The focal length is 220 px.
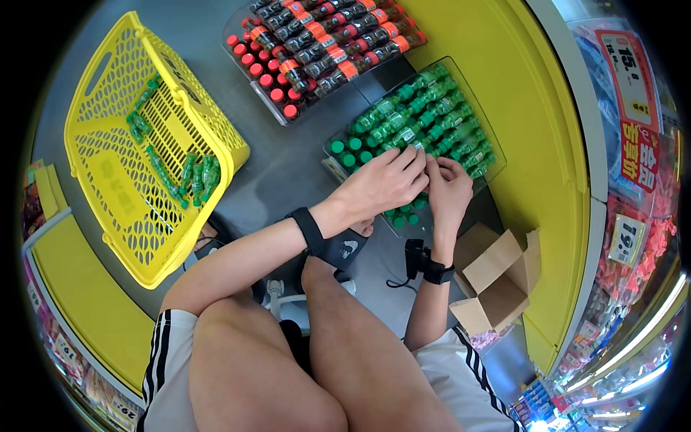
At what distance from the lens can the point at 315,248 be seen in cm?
28.9

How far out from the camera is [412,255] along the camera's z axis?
372mm

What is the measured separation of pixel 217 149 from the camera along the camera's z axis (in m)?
0.200

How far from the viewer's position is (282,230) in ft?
0.868

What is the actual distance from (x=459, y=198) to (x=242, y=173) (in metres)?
0.450

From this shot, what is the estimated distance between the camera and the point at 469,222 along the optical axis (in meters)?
0.600

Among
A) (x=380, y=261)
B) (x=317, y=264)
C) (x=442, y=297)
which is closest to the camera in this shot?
(x=442, y=297)

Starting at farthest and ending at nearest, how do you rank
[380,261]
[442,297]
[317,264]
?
1. [380,261]
2. [317,264]
3. [442,297]

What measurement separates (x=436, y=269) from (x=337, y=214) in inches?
6.92

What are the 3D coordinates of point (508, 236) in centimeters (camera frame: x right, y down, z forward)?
(34.4, 2.8, 42.1)

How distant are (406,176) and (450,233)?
0.363ft

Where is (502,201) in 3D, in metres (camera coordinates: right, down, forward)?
(0.388, -0.062, 0.499)

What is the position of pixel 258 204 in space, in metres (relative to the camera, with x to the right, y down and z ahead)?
(-0.233, -0.047, 0.481)

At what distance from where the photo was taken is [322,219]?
0.289m

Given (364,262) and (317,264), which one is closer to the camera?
(317,264)

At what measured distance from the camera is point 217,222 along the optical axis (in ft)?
1.497

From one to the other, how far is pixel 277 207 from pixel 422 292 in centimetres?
35.8

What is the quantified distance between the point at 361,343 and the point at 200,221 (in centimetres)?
23.7

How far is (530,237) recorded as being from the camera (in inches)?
15.57

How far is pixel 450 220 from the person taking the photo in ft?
1.037

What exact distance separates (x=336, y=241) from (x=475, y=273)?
12.45 inches

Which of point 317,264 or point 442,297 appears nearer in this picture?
point 442,297
